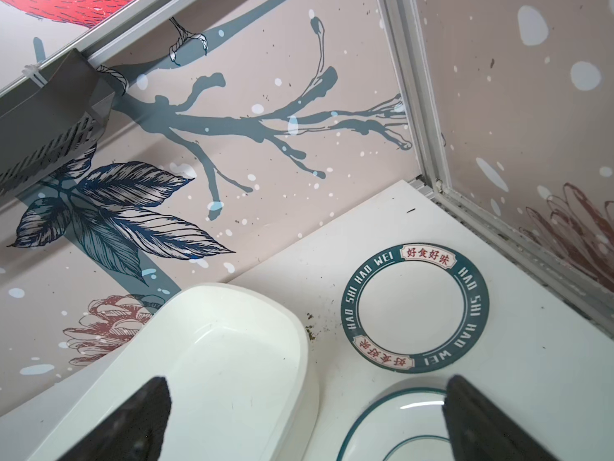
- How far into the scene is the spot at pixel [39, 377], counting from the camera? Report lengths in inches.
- 24.5 in
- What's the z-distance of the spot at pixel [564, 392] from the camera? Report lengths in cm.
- 24.5 cm
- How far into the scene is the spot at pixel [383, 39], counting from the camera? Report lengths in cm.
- 44.6 cm
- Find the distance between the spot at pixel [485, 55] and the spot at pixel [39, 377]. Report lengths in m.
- 0.986 m
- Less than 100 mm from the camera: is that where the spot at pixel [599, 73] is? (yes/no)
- no
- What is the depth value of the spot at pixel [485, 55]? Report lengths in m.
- 0.312 m
